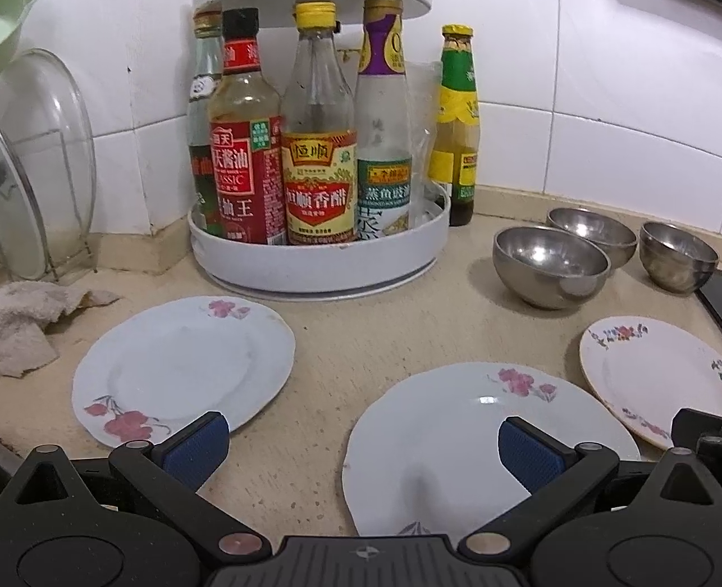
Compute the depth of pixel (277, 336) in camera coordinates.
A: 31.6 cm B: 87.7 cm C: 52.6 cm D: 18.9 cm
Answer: A: 31.6 cm
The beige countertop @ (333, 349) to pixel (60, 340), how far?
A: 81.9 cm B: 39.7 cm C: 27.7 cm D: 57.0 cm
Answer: C: 27.7 cm
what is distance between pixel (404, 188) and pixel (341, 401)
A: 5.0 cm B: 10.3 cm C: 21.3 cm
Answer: C: 21.3 cm
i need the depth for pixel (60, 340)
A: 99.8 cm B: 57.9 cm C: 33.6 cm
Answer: C: 33.6 cm
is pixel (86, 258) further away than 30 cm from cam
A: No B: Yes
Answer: B: Yes
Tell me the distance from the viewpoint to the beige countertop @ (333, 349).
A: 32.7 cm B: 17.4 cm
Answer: A: 32.7 cm
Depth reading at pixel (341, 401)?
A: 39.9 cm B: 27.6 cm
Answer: B: 27.6 cm
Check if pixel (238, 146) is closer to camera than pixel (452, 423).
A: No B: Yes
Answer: A: No
